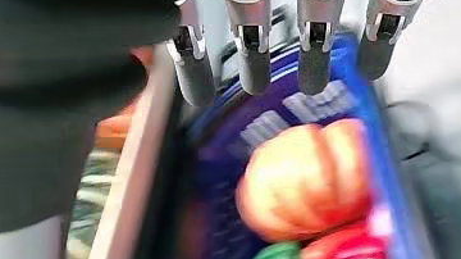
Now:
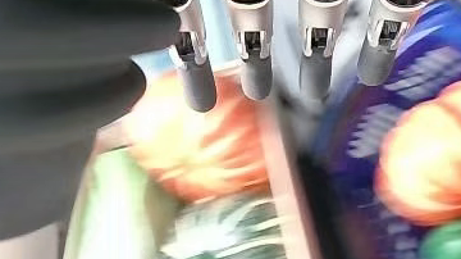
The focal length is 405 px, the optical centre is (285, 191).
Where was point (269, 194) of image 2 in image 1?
[119, 151]
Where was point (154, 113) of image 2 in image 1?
hidden
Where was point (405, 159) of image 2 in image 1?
[264, 168]
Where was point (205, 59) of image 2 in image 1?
on the gripper
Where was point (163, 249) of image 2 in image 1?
out of view
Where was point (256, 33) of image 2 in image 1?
on the gripper
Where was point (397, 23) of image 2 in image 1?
on the gripper
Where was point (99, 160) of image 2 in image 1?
out of view
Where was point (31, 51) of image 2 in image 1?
on the gripper
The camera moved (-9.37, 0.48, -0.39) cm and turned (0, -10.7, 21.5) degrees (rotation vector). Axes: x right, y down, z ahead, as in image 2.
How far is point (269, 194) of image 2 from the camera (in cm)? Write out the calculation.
In image 1: (119, 151)
Lens distortion: small
Corrected for the turn = (119, 151) rotated by (0, 10.7, -21.5) degrees = (198, 200)
Disparity in x = 198 − 269 = -71 px
Pixels from centre = 198 − 285 = -87 px
Depth = (focal length × move right − pixels from centre × move ahead) ÷ disparity = (405 × (-9.37) − (-87) × (-0.39)) ÷ (-71) = (-3794.85 − 33.93) ÷ (-71) = -3828.78 ÷ (-71) = 53.9 cm
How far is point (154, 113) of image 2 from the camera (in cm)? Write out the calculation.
In image 1: hidden, so can't triangulate
Estimated depth ≈ 58.5 cm
